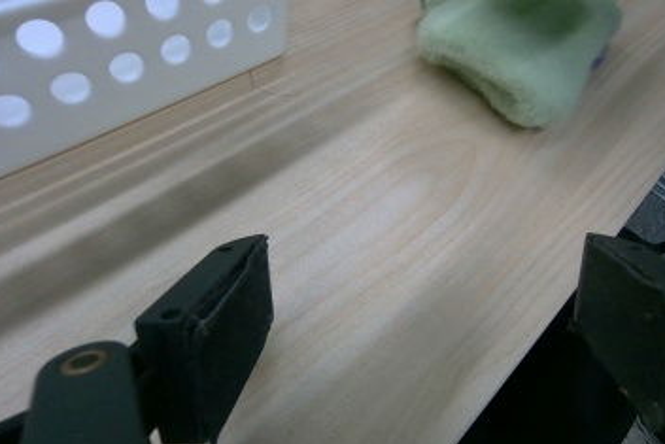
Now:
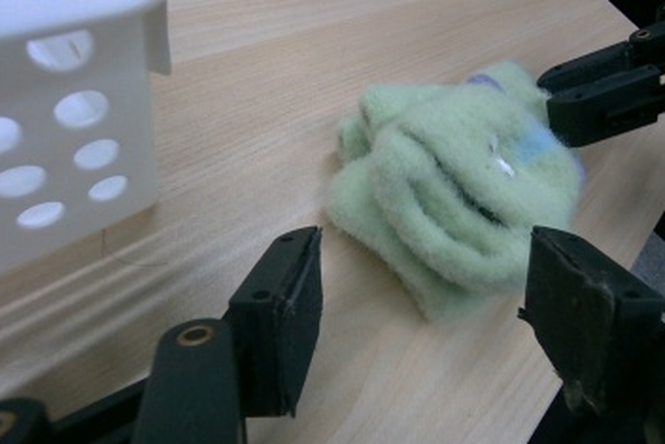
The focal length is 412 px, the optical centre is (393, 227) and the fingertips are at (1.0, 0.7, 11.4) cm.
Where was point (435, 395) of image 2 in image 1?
[532, 189]
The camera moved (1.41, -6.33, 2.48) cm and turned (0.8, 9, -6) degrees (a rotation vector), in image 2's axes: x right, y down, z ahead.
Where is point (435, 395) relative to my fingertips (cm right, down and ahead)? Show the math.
Same point in image 1: (532, 189)
Lens distortion: small
With the camera's turn undone = (532, 189) rotated by (-0.8, -9, 6) degrees = (466, 207)
Parallax in y = 207 - 395 = -188 px
Pixels from centre = 207 - 227 = -20 px
Depth = (focal length * move down - pixels from centre * move ahead) / parallax = (412 * (-6.33) - (-20) * 2.48) / (-188) = (-2607.96 - (-49.6)) / (-188) = -2558.36 / (-188) = 13.6 cm
Right of the camera = (x - centre x) * depth / focal length = (435 - 393) * 13.6 / 412 = 1.4 cm
Down from the camera = (y - centre y) * depth / focal length = (395 - 227) * 13.6 / 412 = 5.5 cm
Offset = (right, down, depth) - fingertips = (1.4, 5.5, 13.6) - (1.0, 0.7, 11.4) = (0.4, 4.8, 2.2) cm
Between the fingers? no
